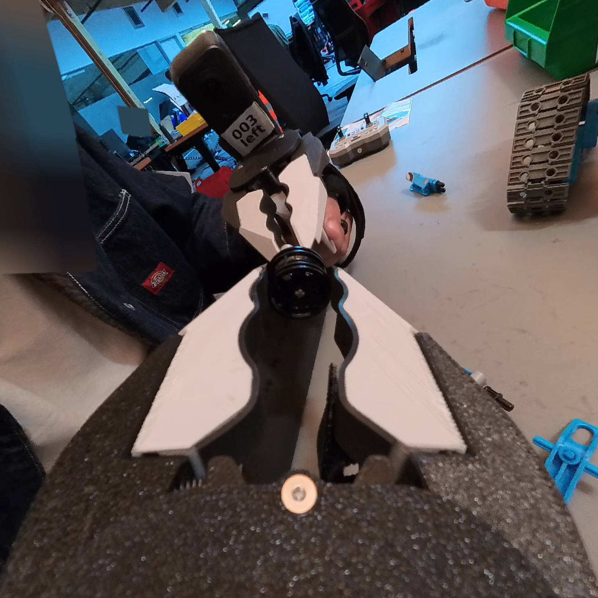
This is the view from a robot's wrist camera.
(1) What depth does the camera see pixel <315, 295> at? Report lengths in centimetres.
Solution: Maybe 14.2 cm.
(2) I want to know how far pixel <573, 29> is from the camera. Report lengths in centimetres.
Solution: Pixel <573, 29> sits about 33.5 cm away.
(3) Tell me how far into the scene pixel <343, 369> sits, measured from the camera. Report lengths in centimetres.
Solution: 8.1 cm from the camera.
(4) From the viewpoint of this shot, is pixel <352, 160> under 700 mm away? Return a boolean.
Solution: true
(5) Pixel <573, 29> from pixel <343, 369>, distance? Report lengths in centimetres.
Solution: They're about 50.3 cm apart.
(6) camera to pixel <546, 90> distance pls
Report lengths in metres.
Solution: That's 0.225 m.
